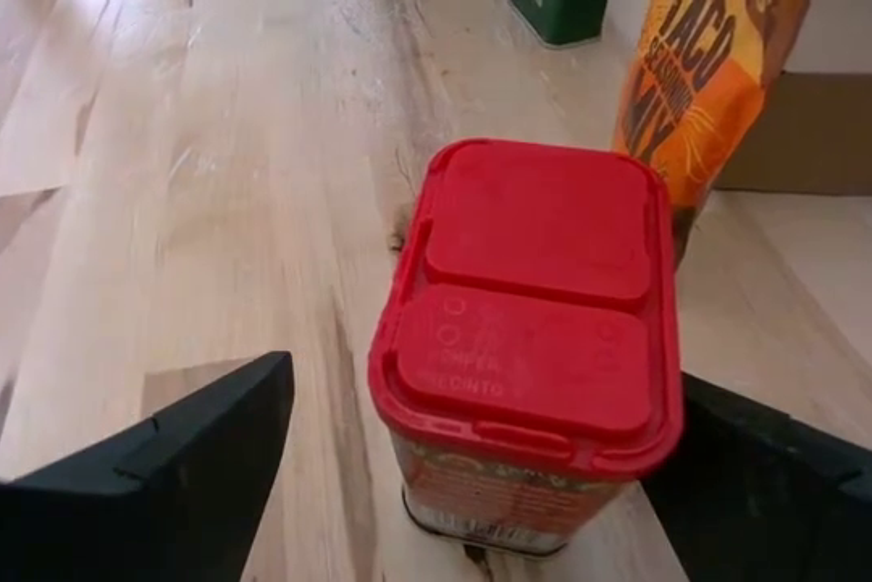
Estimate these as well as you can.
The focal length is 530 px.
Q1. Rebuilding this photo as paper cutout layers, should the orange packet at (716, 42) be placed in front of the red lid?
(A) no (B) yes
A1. A

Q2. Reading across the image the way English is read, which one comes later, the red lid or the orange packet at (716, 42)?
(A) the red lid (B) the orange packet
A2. B

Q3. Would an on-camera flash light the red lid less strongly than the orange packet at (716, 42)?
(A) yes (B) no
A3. B

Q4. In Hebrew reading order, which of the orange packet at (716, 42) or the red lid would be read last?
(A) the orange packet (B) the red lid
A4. B

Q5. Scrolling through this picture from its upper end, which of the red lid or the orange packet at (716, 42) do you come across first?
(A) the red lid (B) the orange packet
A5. B

